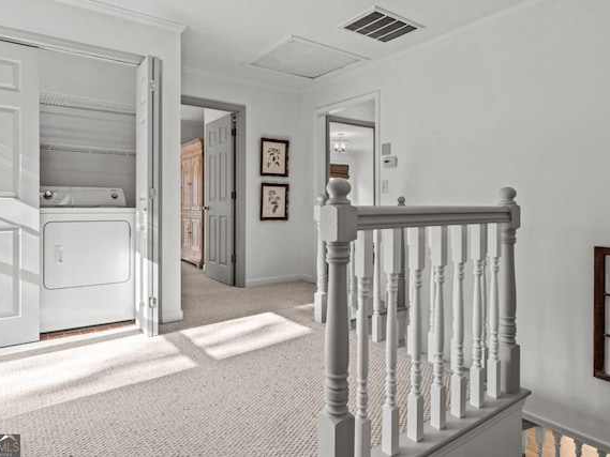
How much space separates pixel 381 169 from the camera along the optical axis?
4.18 meters

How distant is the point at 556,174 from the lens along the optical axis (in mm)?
2815

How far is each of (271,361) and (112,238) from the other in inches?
67.4

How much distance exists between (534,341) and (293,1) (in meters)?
3.02

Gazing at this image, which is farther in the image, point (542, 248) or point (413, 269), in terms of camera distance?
point (542, 248)

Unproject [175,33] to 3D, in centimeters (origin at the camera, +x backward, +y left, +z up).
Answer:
(-327, 106, 159)

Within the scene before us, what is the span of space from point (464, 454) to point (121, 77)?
372 cm

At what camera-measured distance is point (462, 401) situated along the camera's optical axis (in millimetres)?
1613

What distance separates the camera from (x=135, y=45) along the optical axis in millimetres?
3073

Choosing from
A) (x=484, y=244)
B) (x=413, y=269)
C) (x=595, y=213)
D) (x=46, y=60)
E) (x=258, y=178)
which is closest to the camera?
(x=413, y=269)

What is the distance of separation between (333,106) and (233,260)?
2.21 metres

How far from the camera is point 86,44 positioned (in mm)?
2865

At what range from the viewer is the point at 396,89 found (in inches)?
158

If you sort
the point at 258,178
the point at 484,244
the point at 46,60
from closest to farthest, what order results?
1. the point at 484,244
2. the point at 46,60
3. the point at 258,178

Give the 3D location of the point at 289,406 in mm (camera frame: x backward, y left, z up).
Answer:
(-2003, 75, -880)

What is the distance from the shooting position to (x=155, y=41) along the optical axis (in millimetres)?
3164

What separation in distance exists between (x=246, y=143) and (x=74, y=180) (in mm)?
1982

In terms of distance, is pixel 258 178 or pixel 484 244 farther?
pixel 258 178

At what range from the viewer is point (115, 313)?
3.30 m

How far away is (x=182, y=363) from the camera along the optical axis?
2.49 metres

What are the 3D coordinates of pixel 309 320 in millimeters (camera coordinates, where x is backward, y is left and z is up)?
(-3453, -35, -785)

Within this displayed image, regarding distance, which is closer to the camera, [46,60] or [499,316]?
[499,316]

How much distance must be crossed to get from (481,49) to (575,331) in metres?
2.22
